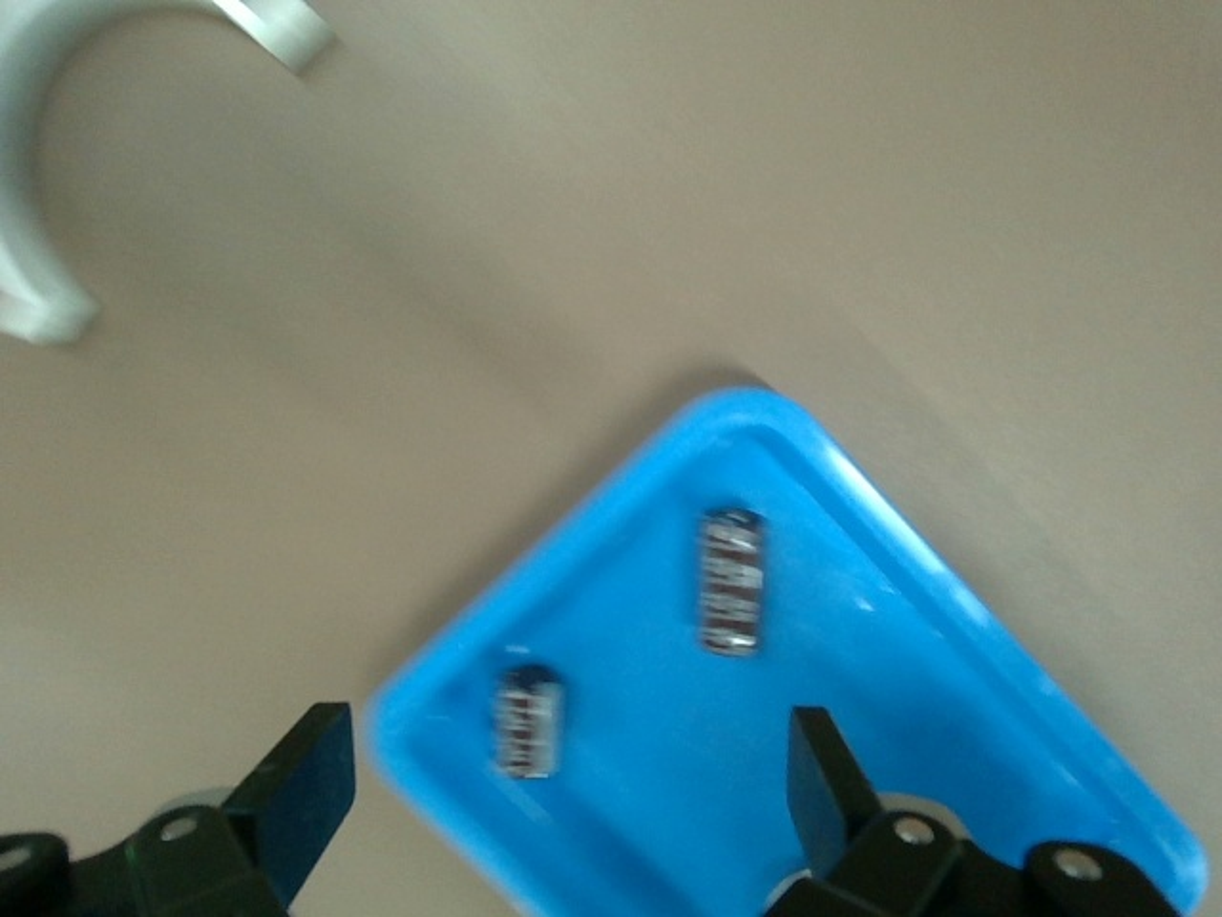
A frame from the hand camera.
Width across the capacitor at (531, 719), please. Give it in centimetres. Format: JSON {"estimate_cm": 3.0}
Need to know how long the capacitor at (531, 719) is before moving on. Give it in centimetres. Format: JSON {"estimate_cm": 5.1}
